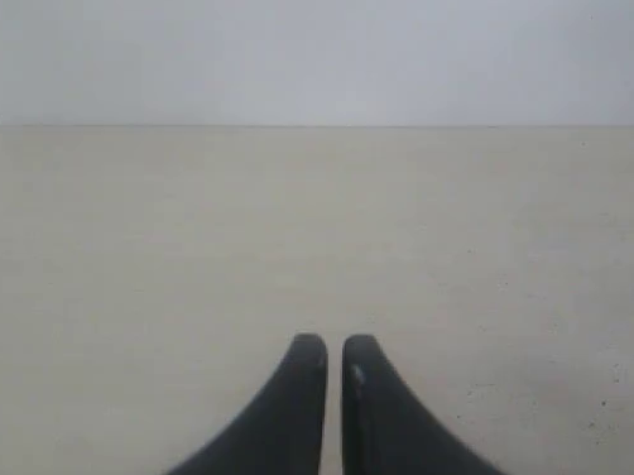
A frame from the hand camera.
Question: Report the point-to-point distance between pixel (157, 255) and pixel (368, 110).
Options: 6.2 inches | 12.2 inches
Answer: 12.2 inches

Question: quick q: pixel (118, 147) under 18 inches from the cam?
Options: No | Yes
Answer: No

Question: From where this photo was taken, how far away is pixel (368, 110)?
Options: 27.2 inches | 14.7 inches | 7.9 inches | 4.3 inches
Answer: 27.2 inches

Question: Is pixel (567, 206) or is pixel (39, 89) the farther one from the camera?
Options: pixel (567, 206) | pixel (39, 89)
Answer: pixel (39, 89)

